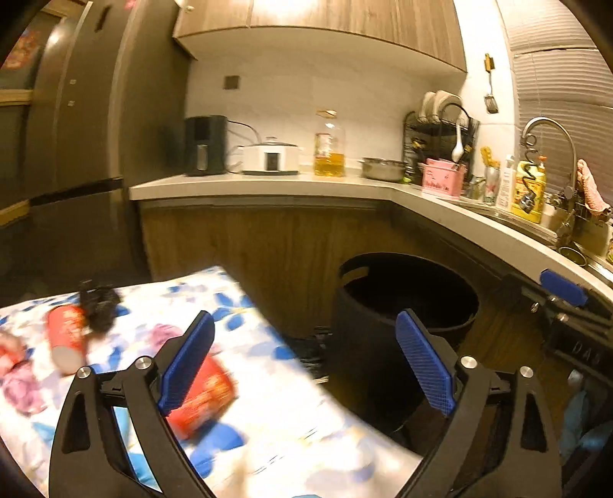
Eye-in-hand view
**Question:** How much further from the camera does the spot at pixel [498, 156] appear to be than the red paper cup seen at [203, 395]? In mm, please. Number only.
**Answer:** 589

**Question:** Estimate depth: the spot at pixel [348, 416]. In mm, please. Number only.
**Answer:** 207

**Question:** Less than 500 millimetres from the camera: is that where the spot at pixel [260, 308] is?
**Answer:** no

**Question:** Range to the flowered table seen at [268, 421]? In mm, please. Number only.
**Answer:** 189

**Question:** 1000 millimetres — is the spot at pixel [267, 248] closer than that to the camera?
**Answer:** yes

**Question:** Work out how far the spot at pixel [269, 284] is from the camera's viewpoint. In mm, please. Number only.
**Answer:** 916

